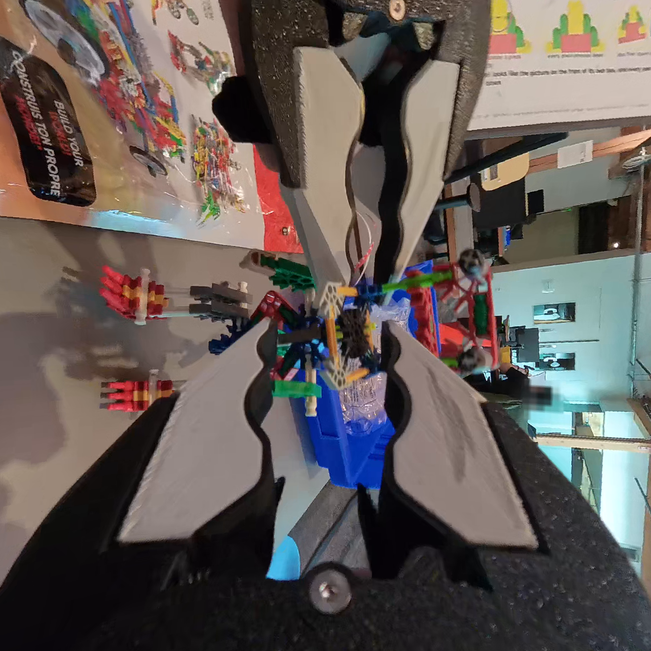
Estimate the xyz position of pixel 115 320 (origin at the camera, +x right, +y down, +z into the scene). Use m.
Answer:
(-0.130, 0.000, 0.227)

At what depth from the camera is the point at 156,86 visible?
10.41 inches

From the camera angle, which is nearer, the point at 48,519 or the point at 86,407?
the point at 48,519

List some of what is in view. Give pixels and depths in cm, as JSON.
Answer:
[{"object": "hub", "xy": [351, 328], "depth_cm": 15.6}, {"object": "colourful kit box", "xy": [90, 74], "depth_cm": 22.3}, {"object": "printed sheet", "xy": [575, 27], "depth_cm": 35.5}]

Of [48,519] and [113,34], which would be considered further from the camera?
[113,34]

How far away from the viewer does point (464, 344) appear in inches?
5.63

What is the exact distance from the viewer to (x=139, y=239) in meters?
0.249

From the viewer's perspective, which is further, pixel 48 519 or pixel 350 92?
pixel 350 92

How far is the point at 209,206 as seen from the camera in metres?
0.292

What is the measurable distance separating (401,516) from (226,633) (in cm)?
3.7

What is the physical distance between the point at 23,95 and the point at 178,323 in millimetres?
140

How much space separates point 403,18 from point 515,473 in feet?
0.477

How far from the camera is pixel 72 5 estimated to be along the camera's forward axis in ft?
0.720

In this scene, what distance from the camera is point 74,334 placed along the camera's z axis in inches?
8.12

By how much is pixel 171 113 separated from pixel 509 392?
4.007 meters

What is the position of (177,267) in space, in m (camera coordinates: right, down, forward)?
(-0.108, -0.039, 0.273)

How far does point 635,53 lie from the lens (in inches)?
14.86

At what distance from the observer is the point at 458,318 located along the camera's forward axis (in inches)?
6.16
